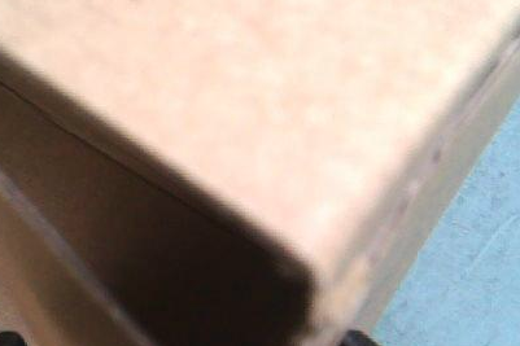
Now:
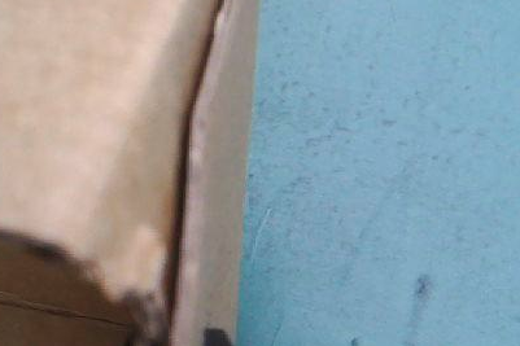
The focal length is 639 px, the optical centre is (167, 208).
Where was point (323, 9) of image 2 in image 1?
out of view
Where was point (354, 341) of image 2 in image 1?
out of view
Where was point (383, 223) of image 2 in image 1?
out of view
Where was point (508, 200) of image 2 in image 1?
out of view
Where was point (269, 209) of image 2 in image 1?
[512, 215]
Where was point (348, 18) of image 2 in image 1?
out of view
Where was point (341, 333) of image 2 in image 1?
out of view
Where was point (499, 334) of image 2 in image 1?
out of view
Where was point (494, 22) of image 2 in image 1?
out of view
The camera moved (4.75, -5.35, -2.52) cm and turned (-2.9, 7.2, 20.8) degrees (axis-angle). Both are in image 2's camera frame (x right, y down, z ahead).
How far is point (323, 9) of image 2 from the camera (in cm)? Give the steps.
In image 1: out of view, so can't triangulate
Depth ≈ 31.9 cm
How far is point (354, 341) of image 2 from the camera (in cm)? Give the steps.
In image 1: out of view, so can't triangulate
Depth ≈ 27.4 cm
